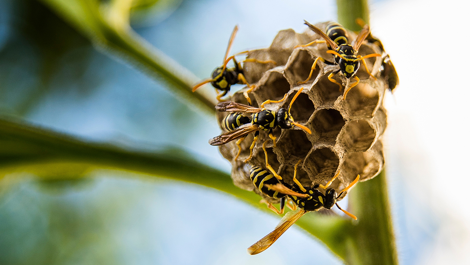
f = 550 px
The hexagonal cell at x=321, y=164 is how far from the camera in inches?

3.5 inches.

At what distance from the camera does the nest comb appear in inches?

3.4 inches.

Tell me the distance from the camera to point x=329, y=226. [inches]

3.5 inches.

What distance separates point x=380, y=226 from the camera in inches?

3.5 inches.

Say the depth of point x=82, y=141. [inches]

4.0 inches.

